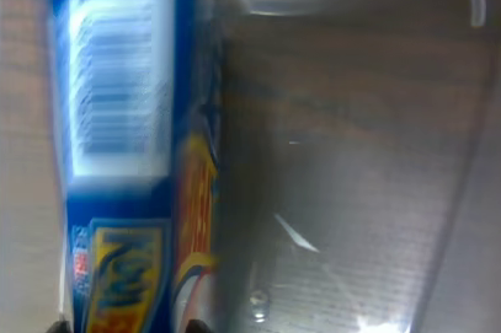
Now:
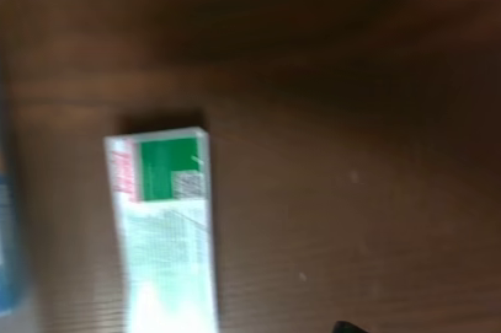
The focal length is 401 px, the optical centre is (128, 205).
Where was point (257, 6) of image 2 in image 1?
out of view
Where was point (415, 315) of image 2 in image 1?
out of view
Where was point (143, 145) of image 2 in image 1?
out of view
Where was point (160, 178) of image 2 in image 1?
out of view
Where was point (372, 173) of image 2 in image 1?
out of view
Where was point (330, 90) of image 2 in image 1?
out of view
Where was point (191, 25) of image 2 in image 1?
out of view
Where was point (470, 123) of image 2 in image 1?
out of view
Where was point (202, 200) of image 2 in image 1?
out of view
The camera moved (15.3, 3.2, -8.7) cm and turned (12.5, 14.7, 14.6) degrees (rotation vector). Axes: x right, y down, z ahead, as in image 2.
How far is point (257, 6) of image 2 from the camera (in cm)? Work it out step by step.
Match in image 1: out of view, so can't triangulate
Depth ≈ 22.2 cm
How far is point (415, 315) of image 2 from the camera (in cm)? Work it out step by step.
Match in image 1: out of view, so can't triangulate
Depth ≈ 22.1 cm
